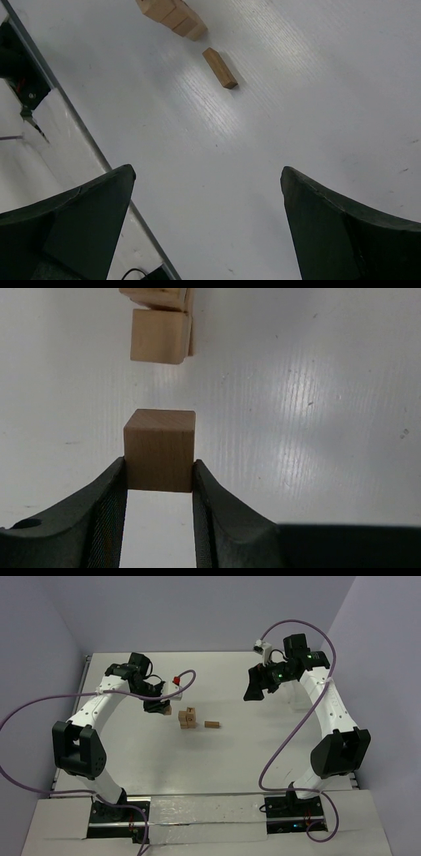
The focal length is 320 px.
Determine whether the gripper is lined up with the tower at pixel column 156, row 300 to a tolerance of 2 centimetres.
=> no
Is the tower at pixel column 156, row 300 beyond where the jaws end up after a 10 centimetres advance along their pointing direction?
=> no
